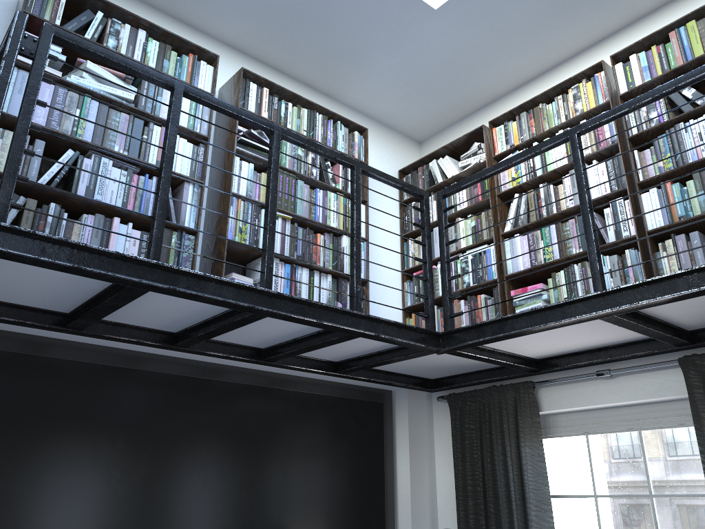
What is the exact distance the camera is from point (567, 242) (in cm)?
355

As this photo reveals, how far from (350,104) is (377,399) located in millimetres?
2213

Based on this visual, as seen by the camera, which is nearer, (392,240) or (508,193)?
(508,193)

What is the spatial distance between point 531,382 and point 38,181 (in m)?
2.90

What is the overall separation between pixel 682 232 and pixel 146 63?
299 centimetres

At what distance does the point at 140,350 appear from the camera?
320 cm

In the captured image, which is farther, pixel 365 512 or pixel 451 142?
pixel 451 142

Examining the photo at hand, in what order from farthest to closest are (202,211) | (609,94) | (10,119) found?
(609,94) → (202,211) → (10,119)

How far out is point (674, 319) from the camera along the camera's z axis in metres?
2.91

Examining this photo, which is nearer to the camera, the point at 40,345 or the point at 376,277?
the point at 40,345

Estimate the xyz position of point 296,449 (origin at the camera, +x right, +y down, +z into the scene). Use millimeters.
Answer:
(-336, 1254, 3653)

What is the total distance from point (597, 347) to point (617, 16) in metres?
2.08

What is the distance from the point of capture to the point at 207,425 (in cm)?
333

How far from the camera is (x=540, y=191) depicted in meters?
3.80

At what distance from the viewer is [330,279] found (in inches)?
147

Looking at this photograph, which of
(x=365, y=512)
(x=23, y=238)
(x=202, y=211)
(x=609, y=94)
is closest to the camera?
(x=23, y=238)

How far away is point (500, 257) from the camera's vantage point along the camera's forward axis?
3927 millimetres

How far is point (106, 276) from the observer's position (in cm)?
215

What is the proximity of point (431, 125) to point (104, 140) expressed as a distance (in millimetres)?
2746

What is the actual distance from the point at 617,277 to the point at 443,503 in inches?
75.9

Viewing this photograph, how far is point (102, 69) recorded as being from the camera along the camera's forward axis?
3.11m

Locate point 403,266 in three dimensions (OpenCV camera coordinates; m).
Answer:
(0.38, 0.20, 4.58)

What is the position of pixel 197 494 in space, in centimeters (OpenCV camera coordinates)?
(-81, 133, 318)
